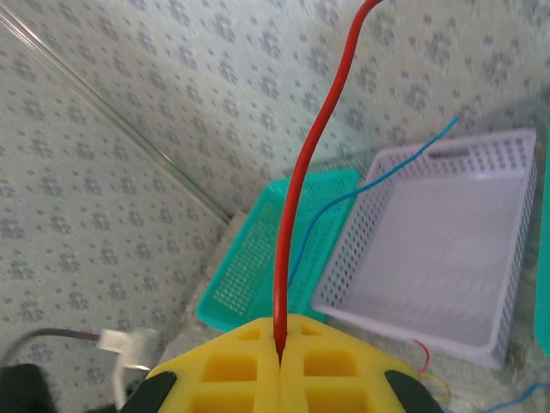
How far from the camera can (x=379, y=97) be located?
0.579 metres

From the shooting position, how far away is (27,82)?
2.406 feet

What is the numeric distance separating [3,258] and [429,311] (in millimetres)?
787

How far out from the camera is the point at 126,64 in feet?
2.375

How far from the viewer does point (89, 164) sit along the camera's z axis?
0.806 m

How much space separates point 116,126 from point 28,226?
12.54 inches

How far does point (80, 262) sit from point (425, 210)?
743mm

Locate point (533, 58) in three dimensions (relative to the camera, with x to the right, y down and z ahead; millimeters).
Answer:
(350, -203, 453)

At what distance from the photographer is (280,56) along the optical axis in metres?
0.584

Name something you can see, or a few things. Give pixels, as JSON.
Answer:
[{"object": "red cable", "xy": [293, 192]}]

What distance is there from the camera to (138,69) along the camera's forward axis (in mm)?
723

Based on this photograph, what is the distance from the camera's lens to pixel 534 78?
0.472 meters

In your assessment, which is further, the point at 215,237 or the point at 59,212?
the point at 215,237

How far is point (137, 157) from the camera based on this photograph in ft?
2.937

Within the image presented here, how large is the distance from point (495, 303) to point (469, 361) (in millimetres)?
84

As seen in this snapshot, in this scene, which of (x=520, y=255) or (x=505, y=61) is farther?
(x=505, y=61)

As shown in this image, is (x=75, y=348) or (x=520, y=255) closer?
(x=520, y=255)

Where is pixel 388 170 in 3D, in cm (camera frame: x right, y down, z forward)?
(22.1, -7.1, 65.9)
